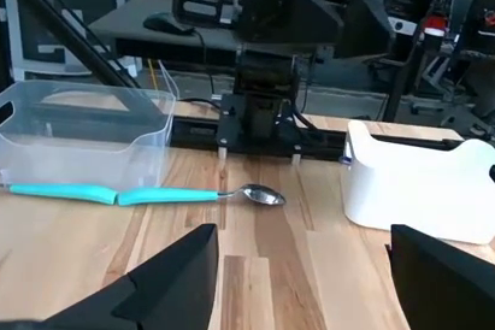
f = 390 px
### left or right for the teal handle at (x=149, y=195)
Left.

### Could you estimate how far the teal handle at (x=149, y=195) is from the camera?
434mm.

